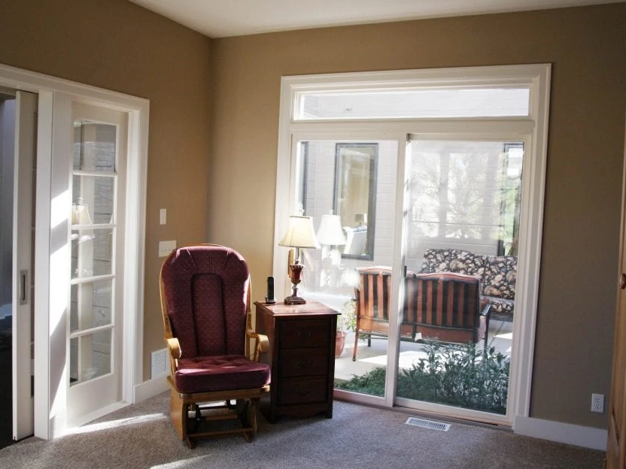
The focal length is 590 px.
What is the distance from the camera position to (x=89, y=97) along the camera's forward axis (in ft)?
11.5

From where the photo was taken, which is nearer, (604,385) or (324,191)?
(604,385)

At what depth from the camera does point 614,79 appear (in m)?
3.58

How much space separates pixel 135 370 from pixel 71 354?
54 centimetres

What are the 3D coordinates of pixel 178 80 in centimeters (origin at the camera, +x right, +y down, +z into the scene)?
(-99, -114, 429)

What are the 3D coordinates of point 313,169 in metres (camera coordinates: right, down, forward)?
(0.00, -0.49, 4.44)

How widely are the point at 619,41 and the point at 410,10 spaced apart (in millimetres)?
1251

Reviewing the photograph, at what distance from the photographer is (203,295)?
12.7 ft

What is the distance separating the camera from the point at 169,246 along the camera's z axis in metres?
4.33

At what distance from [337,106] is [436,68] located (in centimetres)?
76

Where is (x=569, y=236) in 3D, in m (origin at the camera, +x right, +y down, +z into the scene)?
(1.59, 0.01, 3.74)

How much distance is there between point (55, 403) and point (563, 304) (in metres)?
3.15

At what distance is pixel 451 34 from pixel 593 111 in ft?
3.32

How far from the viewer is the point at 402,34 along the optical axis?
160 inches

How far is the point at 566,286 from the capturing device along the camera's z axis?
12.3ft

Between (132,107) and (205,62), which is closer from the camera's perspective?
(132,107)

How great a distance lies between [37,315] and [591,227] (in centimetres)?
336

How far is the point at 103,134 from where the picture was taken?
12.4 feet

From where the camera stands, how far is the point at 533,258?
3804mm

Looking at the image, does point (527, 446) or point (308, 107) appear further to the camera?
point (308, 107)

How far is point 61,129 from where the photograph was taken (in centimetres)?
335
